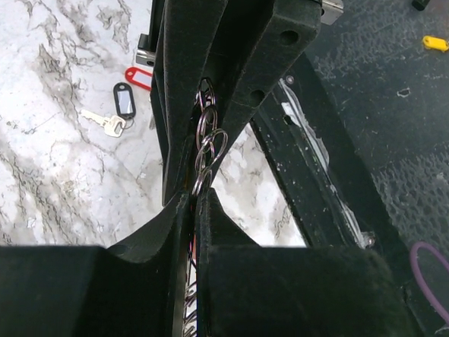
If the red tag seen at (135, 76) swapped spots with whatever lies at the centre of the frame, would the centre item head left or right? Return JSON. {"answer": "left"}
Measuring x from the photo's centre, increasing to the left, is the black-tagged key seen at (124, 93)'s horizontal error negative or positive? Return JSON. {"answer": "positive"}
